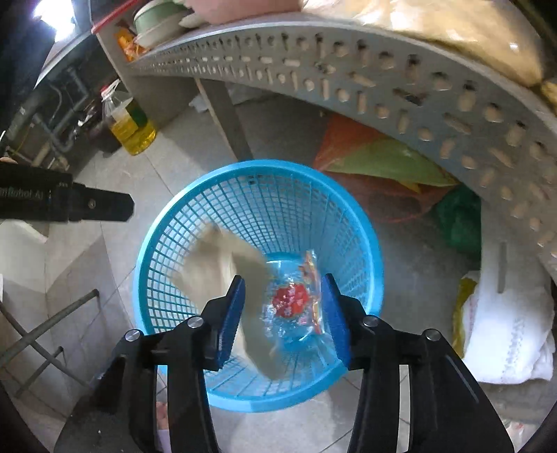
Q1. What is the true 3D distance from the point at (355, 403) to the point at (162, 221) in inches? A rough figure will do.
A1. 16 inches

Q2. Please identify which of the point at (374, 260) and the point at (111, 182) is nearest the camera.
A2. the point at (374, 260)

Q3. Checking: how far is the point at (144, 183) from my camera right now in inches? A rough figure will do.
A3. 25 inches

Q4. Which one is closer to the lens, the point at (229, 220) or the point at (162, 221), in this image?
A4. the point at (162, 221)

Q5. Estimate how far from the lens the point at (355, 403) is. Report lengths in inches. A rough figure will do.
A5. 11 inches

Q6. The point at (203, 67) — depth in inches? A rough figure will do.
A6. 8 inches

